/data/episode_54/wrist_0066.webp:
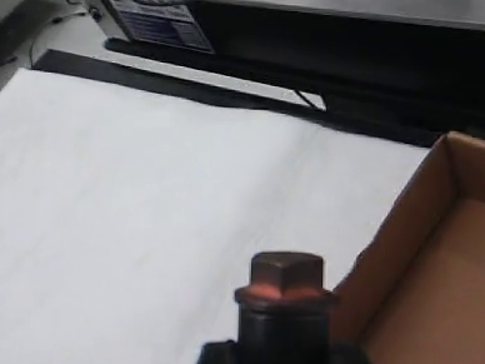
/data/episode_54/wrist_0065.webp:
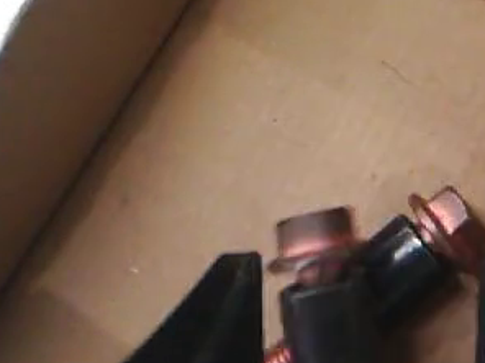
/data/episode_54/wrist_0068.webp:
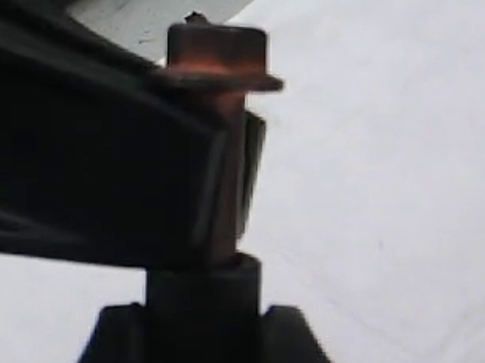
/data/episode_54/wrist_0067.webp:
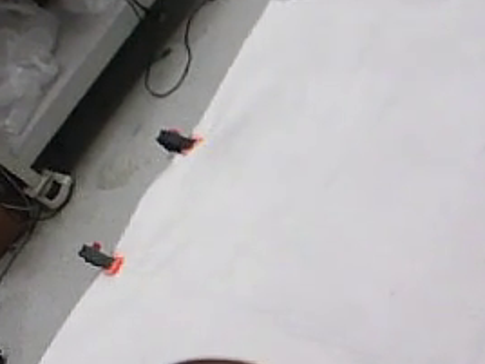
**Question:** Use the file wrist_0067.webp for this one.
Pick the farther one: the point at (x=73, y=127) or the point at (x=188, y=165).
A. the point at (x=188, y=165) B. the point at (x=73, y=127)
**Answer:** B

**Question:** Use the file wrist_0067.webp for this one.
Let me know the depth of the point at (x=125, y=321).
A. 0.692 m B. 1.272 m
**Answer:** A

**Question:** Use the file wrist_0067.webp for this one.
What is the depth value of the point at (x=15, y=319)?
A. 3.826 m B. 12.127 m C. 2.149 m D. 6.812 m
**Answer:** C

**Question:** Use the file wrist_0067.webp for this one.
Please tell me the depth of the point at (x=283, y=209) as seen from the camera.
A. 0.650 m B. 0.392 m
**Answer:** A

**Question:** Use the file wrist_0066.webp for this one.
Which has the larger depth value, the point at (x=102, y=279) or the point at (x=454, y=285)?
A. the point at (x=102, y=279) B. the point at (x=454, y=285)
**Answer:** A

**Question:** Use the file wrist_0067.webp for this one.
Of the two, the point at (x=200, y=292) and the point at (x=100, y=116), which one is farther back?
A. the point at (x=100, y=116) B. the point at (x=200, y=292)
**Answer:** A

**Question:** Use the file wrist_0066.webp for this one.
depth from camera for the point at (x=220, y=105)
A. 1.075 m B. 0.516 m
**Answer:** B

